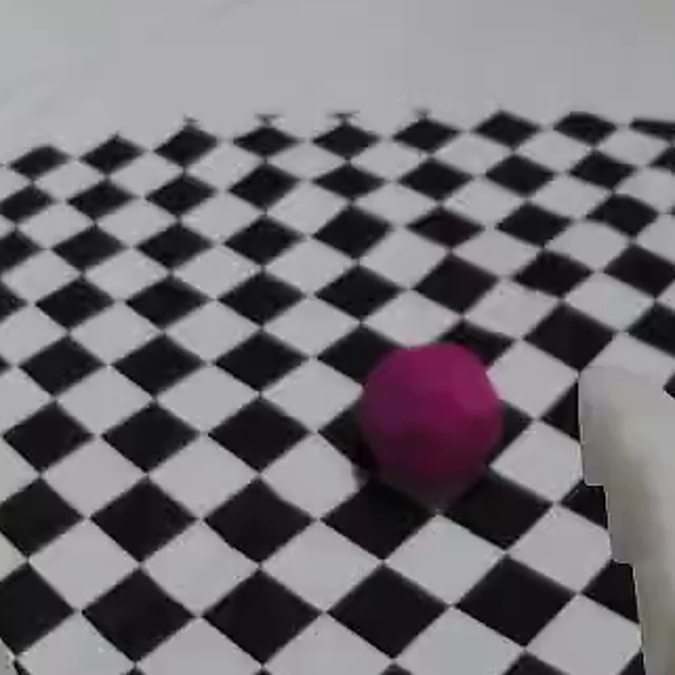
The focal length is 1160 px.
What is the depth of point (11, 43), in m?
0.467
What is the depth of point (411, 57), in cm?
45.5
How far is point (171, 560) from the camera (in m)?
0.248
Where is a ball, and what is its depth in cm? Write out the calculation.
Location: (434, 415)
Edge pixels: (386, 483), (472, 353)
Apparent size = sqrt((472 - 386)^2 + (483 - 353)^2) = 156 px
Real size ≈ 3.7 cm
Depth = focal length * real size / apparent size = 1160 * 3.7 / 156 = 27.5 cm
